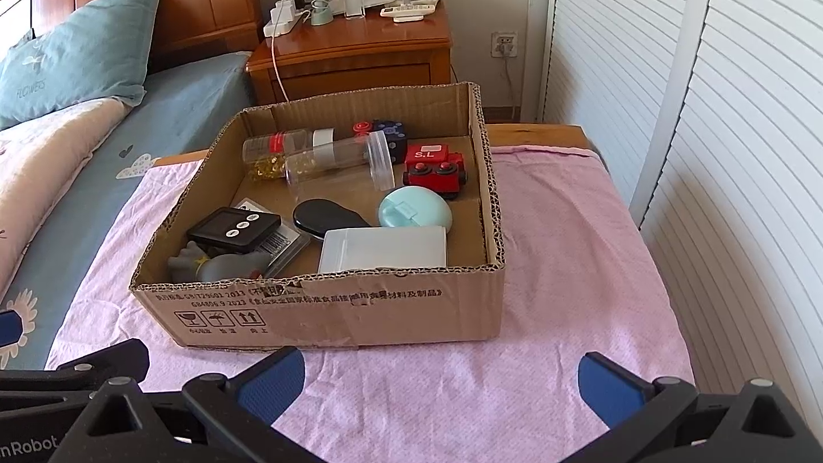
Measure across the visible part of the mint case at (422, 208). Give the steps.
Real span ~ 5.6 cm
Endpoints: (379, 205), (450, 210)
Span in the image = sqrt((450 - 379)**2 + (210 - 205)**2) = 71 px
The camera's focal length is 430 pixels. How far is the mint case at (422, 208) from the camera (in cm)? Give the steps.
Depth = focal length * real span / span in the image = 430 * 5.6 / 71 = 33.9 cm
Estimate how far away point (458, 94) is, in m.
0.407
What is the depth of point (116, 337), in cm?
29.3
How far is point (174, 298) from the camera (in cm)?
23.8
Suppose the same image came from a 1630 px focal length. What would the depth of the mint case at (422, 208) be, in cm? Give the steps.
Depth = focal length * real span / span in the image = 1630 * 5.6 / 71 = 128.6 cm
